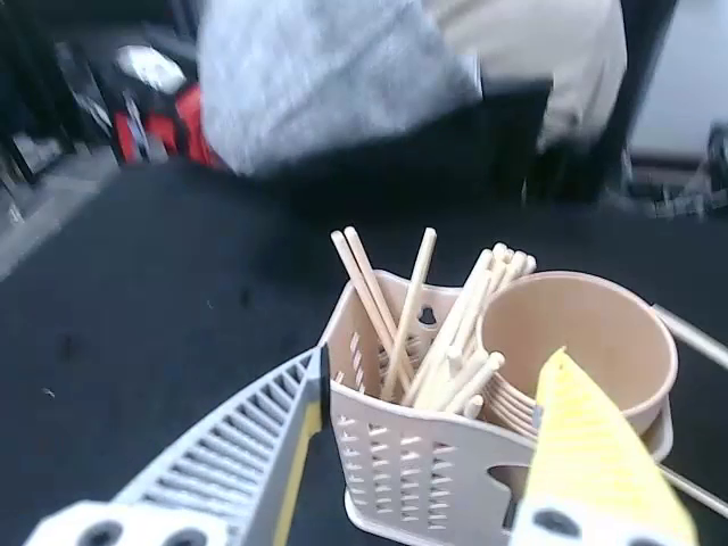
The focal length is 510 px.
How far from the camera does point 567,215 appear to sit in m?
0.564

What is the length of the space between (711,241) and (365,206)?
1.196 ft

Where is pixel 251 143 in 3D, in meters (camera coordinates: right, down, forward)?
(-0.109, -0.125, 0.508)

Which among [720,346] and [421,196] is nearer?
[720,346]

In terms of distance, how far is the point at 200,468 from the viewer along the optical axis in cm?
9.0

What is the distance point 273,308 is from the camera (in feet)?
1.728

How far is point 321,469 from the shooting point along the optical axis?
1.329 feet

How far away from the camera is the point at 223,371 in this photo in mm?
479

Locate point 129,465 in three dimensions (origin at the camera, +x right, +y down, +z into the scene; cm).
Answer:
(-19.3, 16.2, 42.7)

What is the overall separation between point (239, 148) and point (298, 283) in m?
0.151

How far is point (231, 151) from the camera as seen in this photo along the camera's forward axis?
0.523 meters

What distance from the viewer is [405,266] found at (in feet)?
1.800

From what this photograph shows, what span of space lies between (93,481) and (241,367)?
5.79 inches

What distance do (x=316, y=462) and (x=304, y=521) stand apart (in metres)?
0.045

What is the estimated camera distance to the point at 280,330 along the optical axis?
1.653ft

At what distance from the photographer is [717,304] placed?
45.5cm

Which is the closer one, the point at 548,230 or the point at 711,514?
the point at 711,514

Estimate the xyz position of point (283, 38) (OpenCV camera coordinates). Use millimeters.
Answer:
(-69, -203, 451)

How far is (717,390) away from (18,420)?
0.612 meters

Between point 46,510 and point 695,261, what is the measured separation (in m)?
0.616
